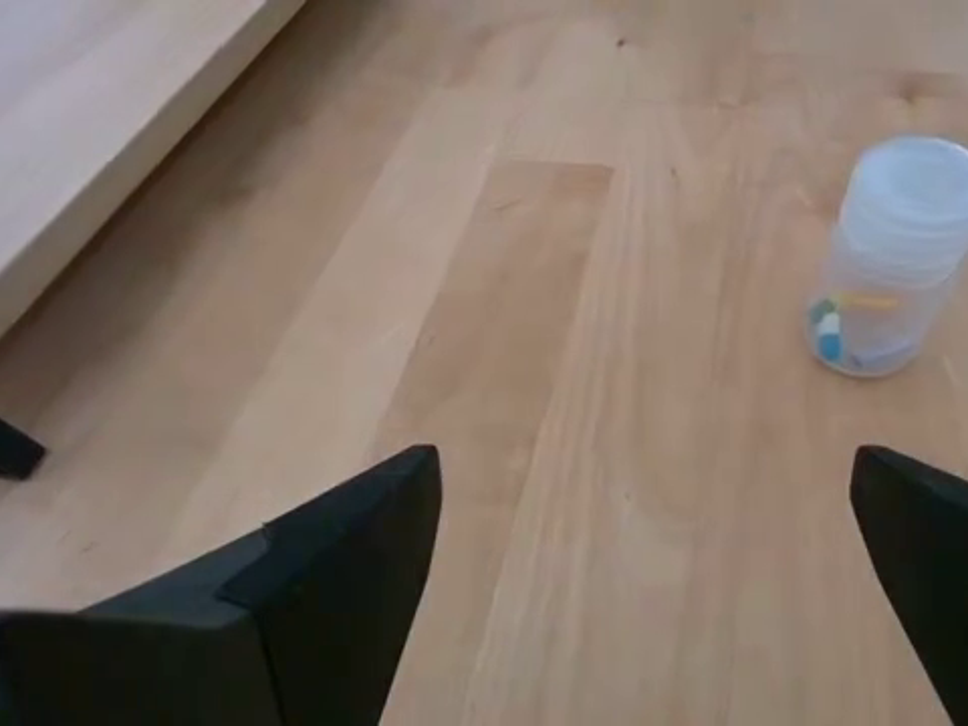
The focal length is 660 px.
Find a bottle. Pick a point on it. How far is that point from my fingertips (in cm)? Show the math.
Where the fingertips would meet: at (642, 485), depth ≈ 11.0 cm
Bottle: at (924, 188), depth ≈ 15.0 cm
Forward = object depth − fingertip depth = 15.0 − 11.0 = 4.0 cm
Right of the fingertips ≈ 6.9 cm
Down from the fingertips ≈ -6.1 cm
Total distance = √(forward² + right² + down²) = √(4.0² + 6.9² + (-6.1)²) = 10.0 cm
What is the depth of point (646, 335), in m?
0.205
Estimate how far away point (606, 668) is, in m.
0.149
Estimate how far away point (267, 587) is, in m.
0.063
